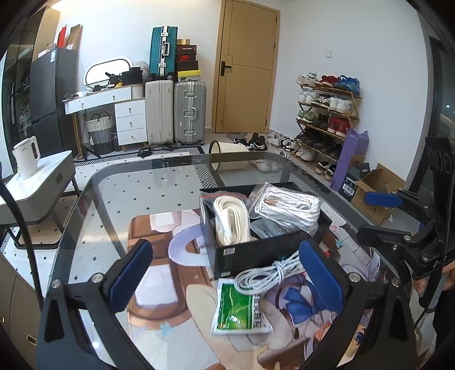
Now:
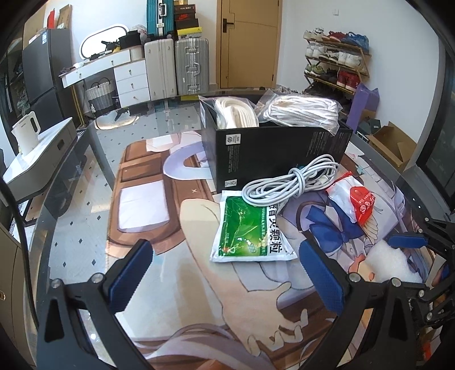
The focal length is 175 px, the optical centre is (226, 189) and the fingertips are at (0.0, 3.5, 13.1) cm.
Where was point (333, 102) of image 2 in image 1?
[315, 201]
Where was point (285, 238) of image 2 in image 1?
[265, 317]
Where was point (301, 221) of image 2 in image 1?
[279, 301]
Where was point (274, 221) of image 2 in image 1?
[257, 306]
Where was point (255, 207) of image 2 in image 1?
[244, 295]
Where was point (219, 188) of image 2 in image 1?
[216, 275]
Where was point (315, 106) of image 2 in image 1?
[300, 205]
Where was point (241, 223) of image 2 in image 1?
[233, 307]
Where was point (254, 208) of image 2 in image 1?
[243, 296]
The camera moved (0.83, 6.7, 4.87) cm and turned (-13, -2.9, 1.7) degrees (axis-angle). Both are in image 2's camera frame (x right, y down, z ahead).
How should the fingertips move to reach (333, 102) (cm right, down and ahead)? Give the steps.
Same point in image 1: (315, 201)
Lens distortion: too large to triangulate
Depth ≈ 16.6 cm
Right of the camera ≈ 13.1 cm
Down from the camera ≈ -10.7 cm
From the fingertips = (right, down, depth) − fingertips = (13.1, -10.7, 16.6) − (0.0, 3.5, 13.1) = (13.1, -14.2, 3.5) cm
Between the fingers? no
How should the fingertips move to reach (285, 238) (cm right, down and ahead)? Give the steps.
Same point in image 1: (265, 317)
Lens distortion: too large to triangulate
Depth ≈ 13.8 cm
Right of the camera ≈ 5.0 cm
Down from the camera ≈ 4.2 cm
From the fingertips = (right, down, depth) − fingertips = (5.0, 4.2, 13.8) − (0.0, 3.5, 13.1) = (5.0, 0.7, 0.7) cm
Between the fingers? no
